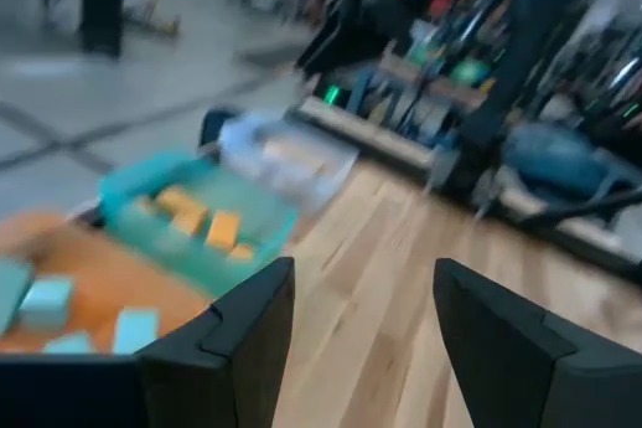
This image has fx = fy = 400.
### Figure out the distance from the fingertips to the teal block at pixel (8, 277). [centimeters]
The gap is 34.4 centimeters.

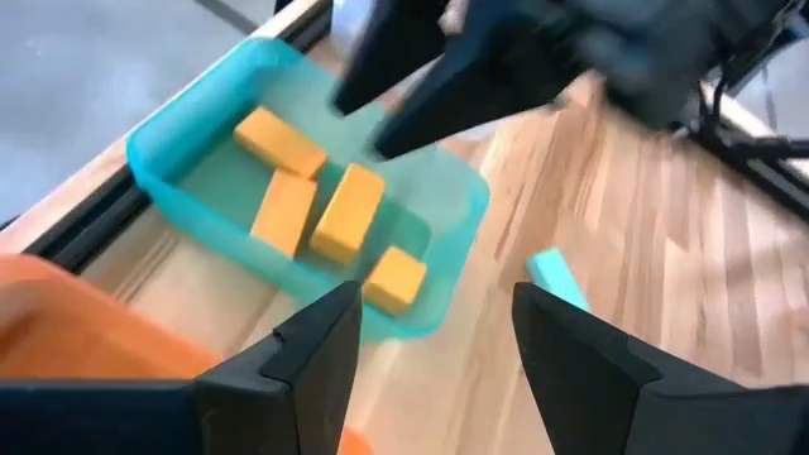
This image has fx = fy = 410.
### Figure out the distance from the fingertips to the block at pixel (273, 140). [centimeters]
The gap is 22.2 centimeters.

